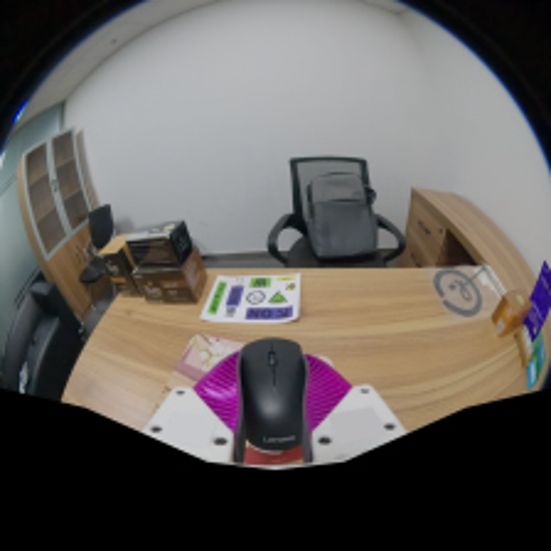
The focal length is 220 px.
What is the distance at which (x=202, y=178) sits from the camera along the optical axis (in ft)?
4.760

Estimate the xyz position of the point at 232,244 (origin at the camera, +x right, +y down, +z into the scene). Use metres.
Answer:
(-0.368, -0.254, 1.793)

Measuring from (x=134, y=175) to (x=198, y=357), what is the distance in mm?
1884

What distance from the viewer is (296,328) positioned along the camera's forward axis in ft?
1.261

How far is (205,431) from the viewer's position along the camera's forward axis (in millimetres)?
65

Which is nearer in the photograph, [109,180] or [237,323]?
[237,323]

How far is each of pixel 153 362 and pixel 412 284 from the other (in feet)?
1.885

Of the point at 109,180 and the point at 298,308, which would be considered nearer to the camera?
the point at 298,308

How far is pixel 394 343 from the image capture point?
32.5 centimetres

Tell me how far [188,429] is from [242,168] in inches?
61.45

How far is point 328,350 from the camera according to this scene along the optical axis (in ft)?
1.110

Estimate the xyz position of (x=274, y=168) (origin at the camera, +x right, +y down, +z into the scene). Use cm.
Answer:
(-1.1, -72.9, 135.5)

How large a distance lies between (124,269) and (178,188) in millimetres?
1350

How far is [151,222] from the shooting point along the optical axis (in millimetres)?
1735

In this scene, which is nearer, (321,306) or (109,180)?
(321,306)

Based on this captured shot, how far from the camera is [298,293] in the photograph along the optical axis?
435 mm

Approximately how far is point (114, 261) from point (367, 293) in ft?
1.949

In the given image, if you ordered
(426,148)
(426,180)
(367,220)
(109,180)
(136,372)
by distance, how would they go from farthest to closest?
(109,180) > (426,180) > (426,148) > (367,220) > (136,372)

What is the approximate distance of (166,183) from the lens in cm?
149.3

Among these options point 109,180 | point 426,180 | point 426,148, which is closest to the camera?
point 426,148

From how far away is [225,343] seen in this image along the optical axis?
369 mm

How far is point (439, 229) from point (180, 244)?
1.021 meters

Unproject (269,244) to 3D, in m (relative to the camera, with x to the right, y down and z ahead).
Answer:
(-0.028, -0.131, 0.934)
